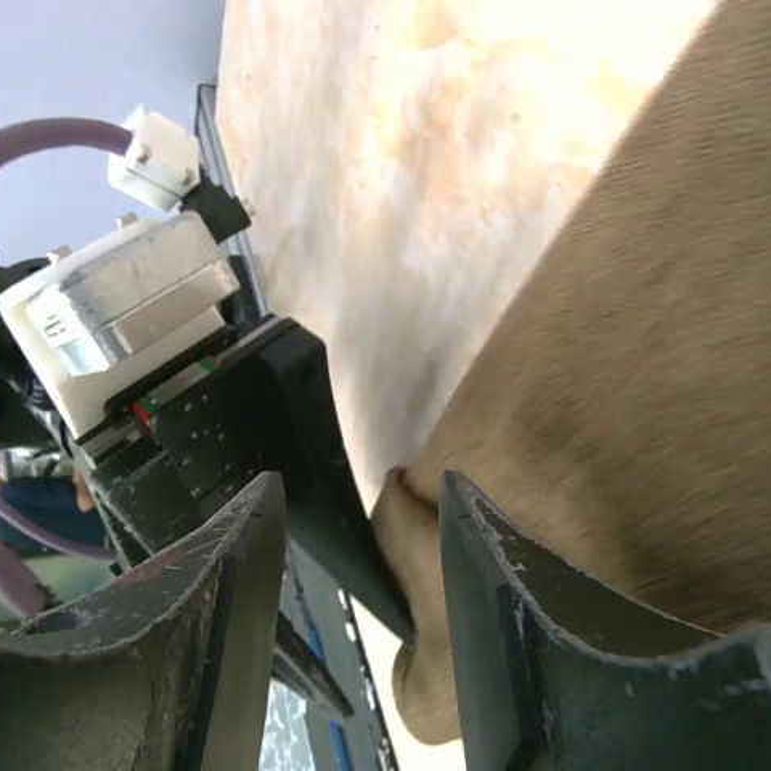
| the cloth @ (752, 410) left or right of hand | right |
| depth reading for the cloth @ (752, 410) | 132 mm |
